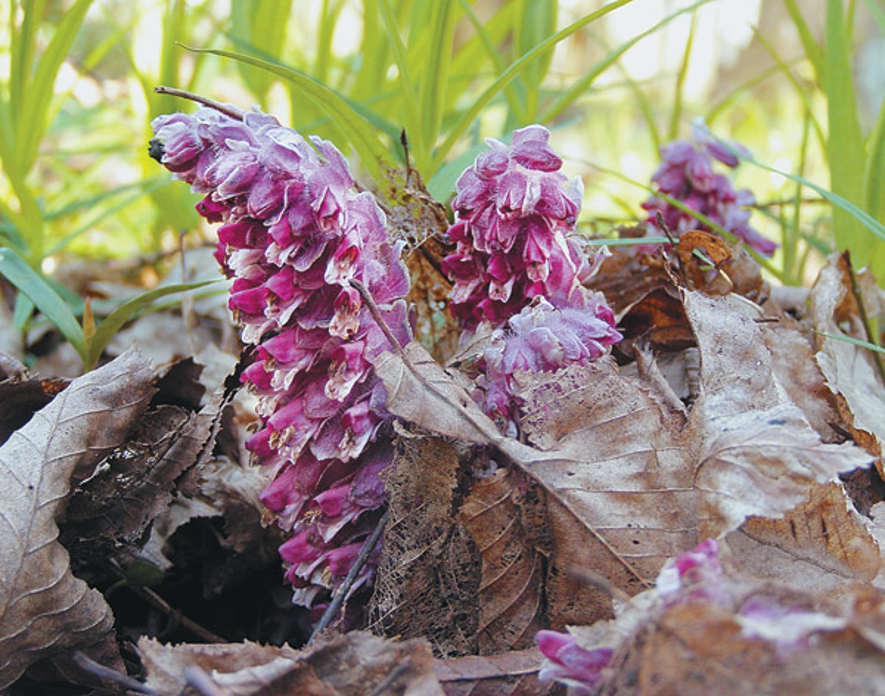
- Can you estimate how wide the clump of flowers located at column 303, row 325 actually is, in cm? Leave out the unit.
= 3.6
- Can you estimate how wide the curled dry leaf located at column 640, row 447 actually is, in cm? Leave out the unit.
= 6.4
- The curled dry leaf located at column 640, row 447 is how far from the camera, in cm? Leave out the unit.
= 27.0
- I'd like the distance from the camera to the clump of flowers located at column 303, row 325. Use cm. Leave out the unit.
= 27.6
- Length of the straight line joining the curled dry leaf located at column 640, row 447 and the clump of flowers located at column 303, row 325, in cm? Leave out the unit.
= 7.7
